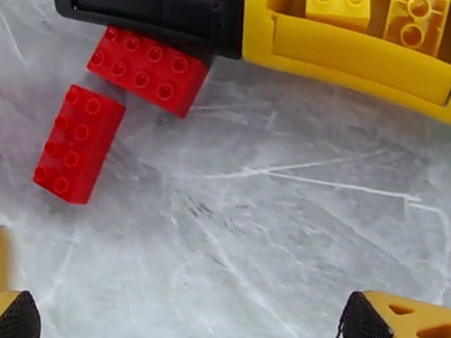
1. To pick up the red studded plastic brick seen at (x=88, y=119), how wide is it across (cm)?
Maybe 3.6 cm.
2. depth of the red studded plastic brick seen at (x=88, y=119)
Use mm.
Close to 243 mm.
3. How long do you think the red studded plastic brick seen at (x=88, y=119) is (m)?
About 0.061 m, I think.
